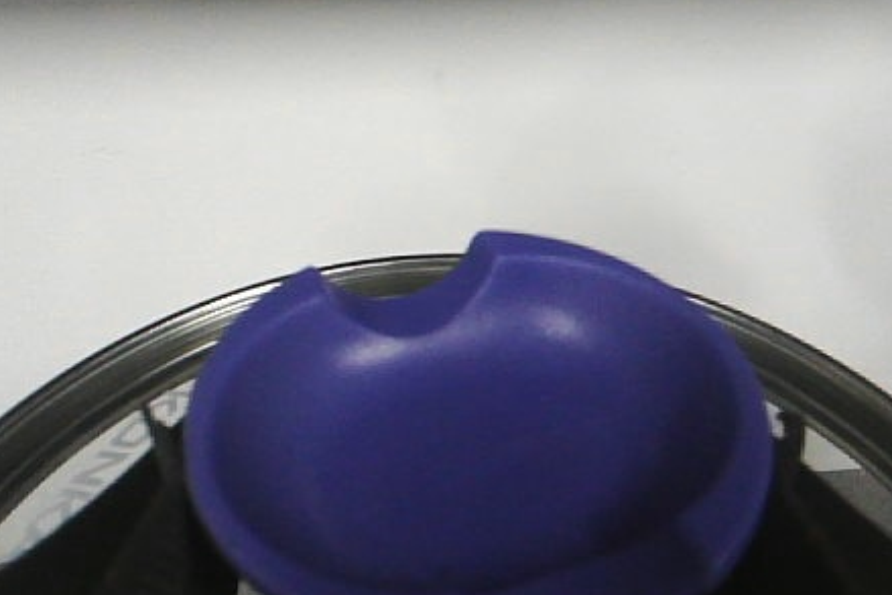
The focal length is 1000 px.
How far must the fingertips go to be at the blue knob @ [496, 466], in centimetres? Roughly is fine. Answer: 1
